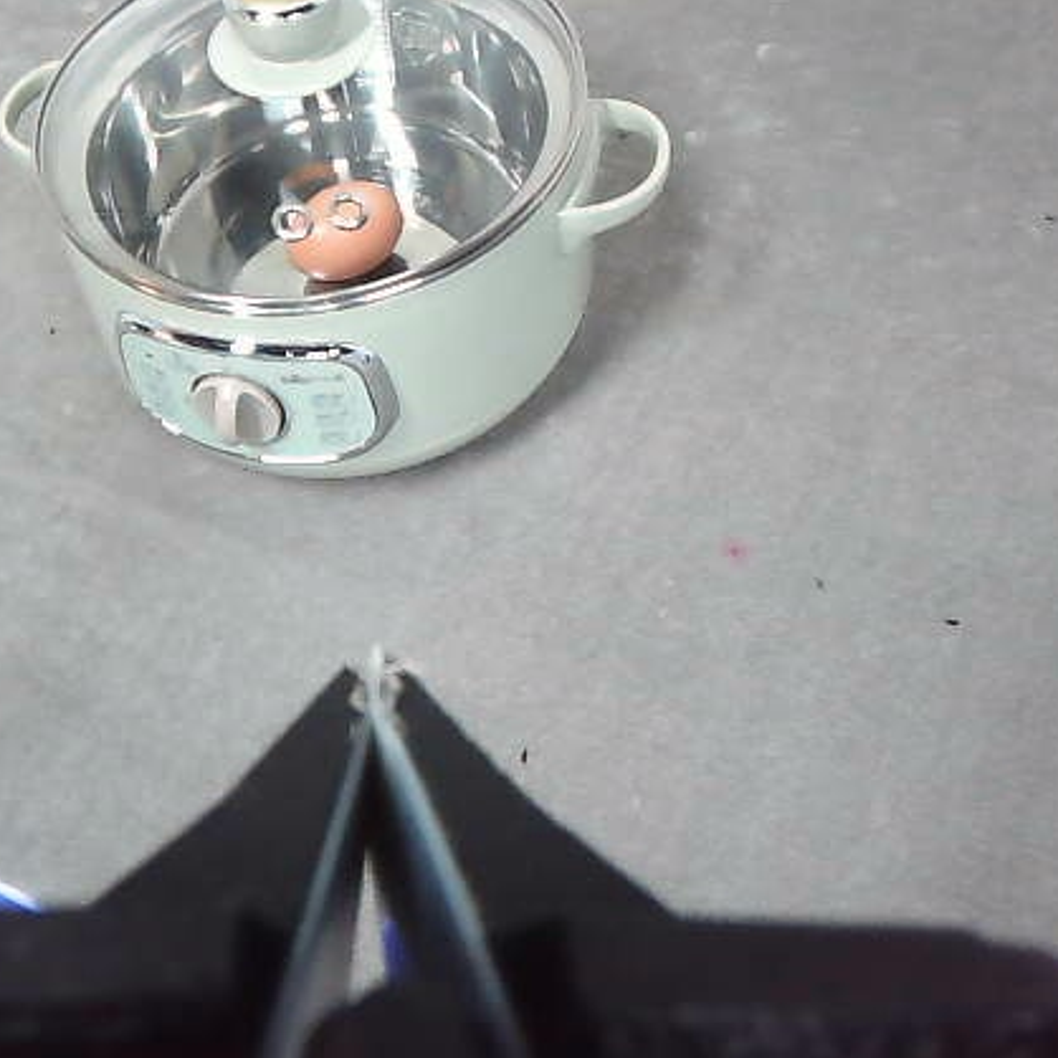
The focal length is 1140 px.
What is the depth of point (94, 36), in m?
0.525
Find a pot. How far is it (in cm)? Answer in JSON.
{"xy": [317, 353], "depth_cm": 44.5}
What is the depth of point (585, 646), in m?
0.485
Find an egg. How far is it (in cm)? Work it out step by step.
Position in the image: (345, 231)
Endpoints: (290, 259), (398, 205)
Size in the image = √((398 - 290)² + (259 - 205)²) = 121 px
Real size ≈ 5.7 cm
Depth = focal length · real size / size in the image = 1140 · 5.7 / 121 = 53.7 cm
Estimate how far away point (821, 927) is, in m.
0.059
